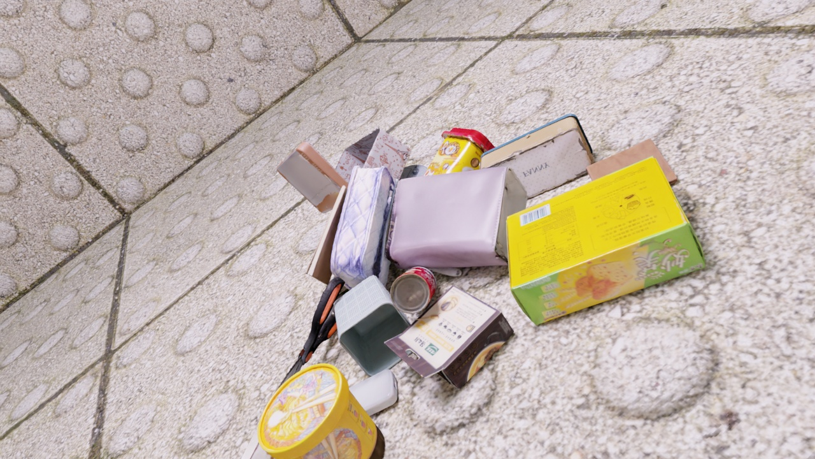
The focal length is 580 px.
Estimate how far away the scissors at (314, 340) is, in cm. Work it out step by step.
Edge pixels: (333, 278), (284, 383)
Physical size across the line of sight ≈ 17.5 cm
Apparent size = √((333 - 284)² + (383 - 278)²) = 116 px
Distance = focal length · physical size / apparent size = 580 · 17.5 / 116 = 87.5 cm
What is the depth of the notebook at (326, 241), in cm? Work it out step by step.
Edge pixels: (346, 186), (313, 277)
Physical size across the line of sight ≈ 16.7 cm
Apparent size = √((346 - 313)² + (277 - 186)²) = 97 px
Distance = focal length · physical size / apparent size = 580 · 16.7 / 97 = 99.9 cm
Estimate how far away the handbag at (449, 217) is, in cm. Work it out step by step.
Edge pixels: (393, 206), (526, 206)
Physical size across the line of sight ≈ 20.2 cm
Apparent size = 526 - 393 = 133 px
Distance = focal length · physical size / apparent size = 580 · 20.2 / 133 = 88.1 cm
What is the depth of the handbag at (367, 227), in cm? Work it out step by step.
Edge pixels: (362, 167), (354, 286)
Physical size across the line of sight ≈ 19.3 cm
Apparent size = √((362 - 354)² + (286 - 167)²) = 119 px
Distance = focal length · physical size / apparent size = 580 · 19.3 / 119 = 94.1 cm
